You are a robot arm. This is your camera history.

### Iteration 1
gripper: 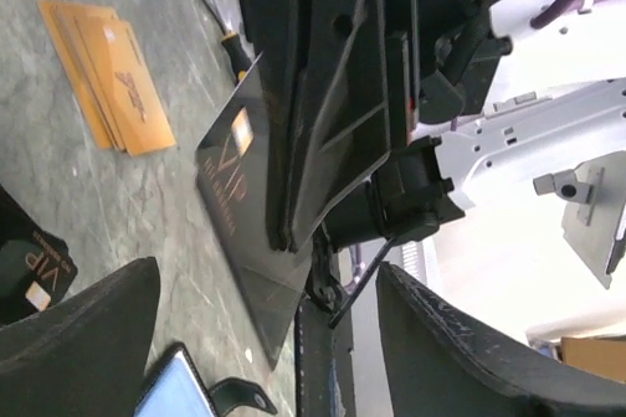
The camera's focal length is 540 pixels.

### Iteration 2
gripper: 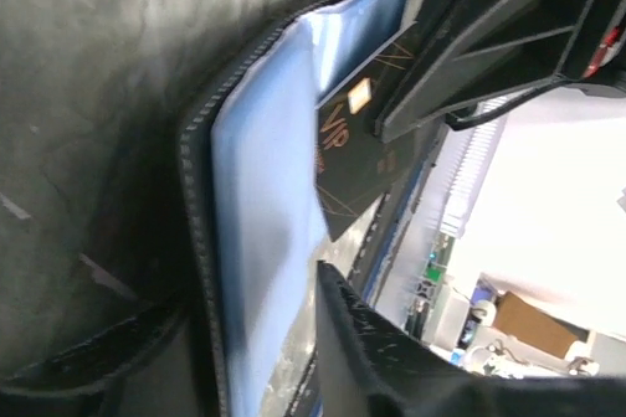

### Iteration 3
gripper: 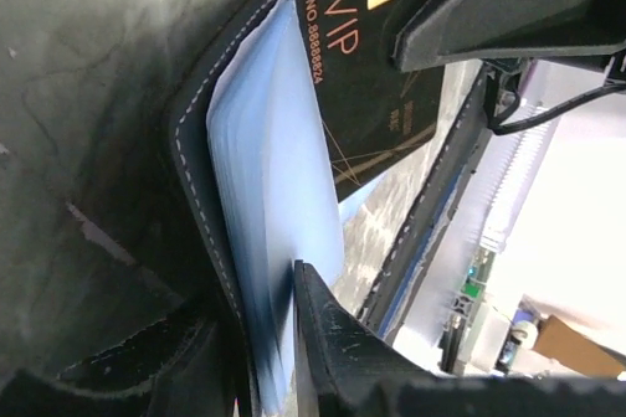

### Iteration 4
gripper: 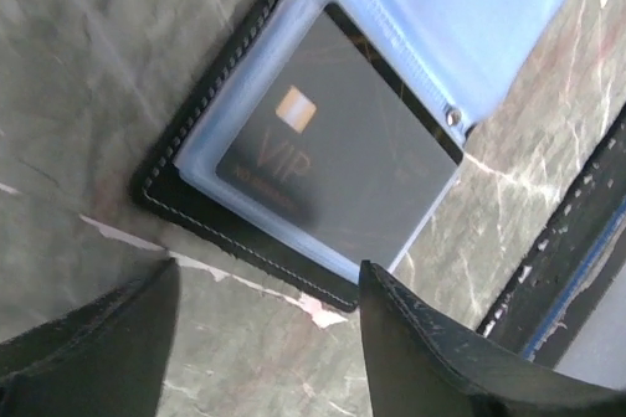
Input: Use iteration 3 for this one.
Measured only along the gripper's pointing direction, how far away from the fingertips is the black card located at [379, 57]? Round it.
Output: 5 centimeters.
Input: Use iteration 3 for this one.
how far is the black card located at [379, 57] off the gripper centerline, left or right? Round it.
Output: Right by 3 centimeters.
